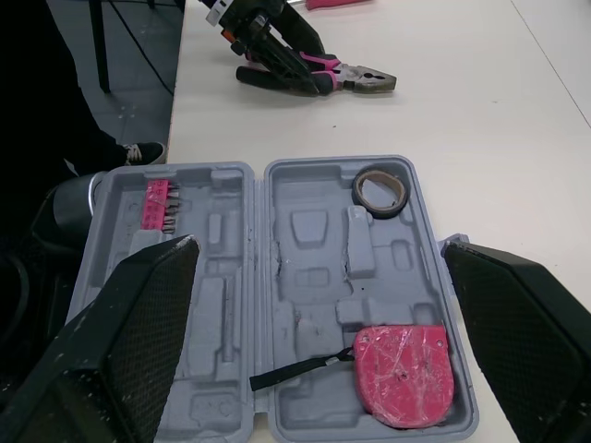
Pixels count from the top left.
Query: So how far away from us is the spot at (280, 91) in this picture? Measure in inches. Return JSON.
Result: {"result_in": 14.0}
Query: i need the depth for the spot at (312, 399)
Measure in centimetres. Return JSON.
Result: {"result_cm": 22.2}
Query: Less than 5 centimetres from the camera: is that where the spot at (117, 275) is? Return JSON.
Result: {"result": false}
